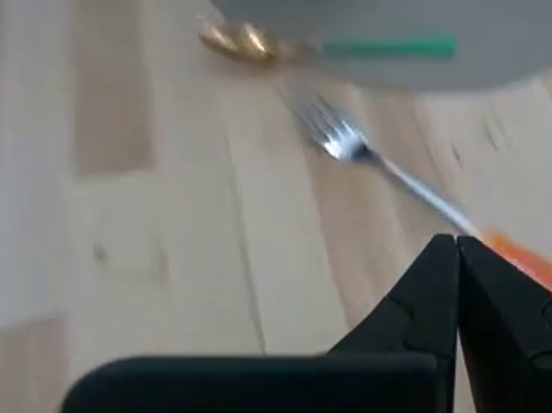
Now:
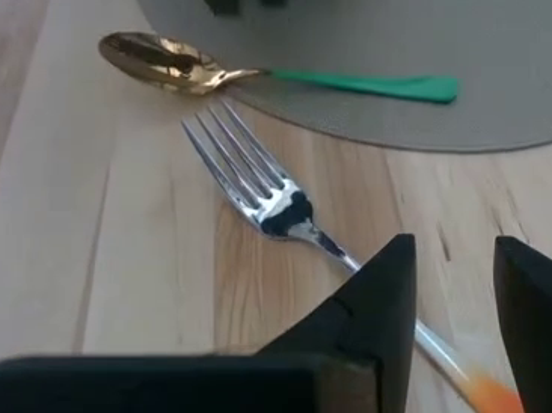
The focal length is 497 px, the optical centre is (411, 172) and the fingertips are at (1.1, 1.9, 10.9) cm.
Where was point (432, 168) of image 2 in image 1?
[442, 105]
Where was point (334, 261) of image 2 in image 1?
[386, 172]
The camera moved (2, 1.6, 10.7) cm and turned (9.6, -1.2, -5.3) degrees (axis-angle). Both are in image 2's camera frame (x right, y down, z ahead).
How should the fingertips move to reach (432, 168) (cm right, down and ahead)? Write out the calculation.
Match in image 1: (442, 105)
Lens distortion: small, but the point shifts too little to triangulate reliably
Estimated depth ≈ 23.5 cm
Right of the camera = (x − centre x) × depth / focal length = (432 − 411) × 23.5 / 497 = 1.0 cm
Down from the camera = (y − centre y) × depth / focal length = (168 − 172) × 23.5 / 497 = -0.2 cm
From the fingertips = (right, down, depth) − fingertips = (1.0, -0.2, 23.5) − (1.1, 1.9, 10.9) = (-0.1, -2.1, 12.6) cm
Would closing now pinch that exact spot? no
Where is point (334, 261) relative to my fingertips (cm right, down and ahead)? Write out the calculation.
Match in image 1: (386, 172)
Lens distortion: small
With the camera's turn undone = (386, 172) rotated by (-9.6, 1.2, 5.3) degrees = (392, 254)
Disparity in x = 392 − 334 = 58 px
Pixels from centre = 392 − 411 = -19 px
Depth = (focal length × move right − pixels from centre × move ahead) / disparity = (497 × 2 − (-19) × 10.7) / 58 = (994 − (-203.3)) / 58 = 1197.3 / 58 = 20.6 cm
Right of the camera = (x − centre x) × depth / focal length = (334 − 411) × 20.6 / 497 = -3.2 cm
Down from the camera = (y − centre y) × depth / focal length = (261 − 172) × 20.6 / 497 = 3.7 cm
From the fingertips = (right, down, depth) − fingertips = (-3.2, 3.7, 20.6) − (1.1, 1.9, 10.9) = (-4.3, 1.8, 9.7) cm
Would closing now pinch that exact spot? no
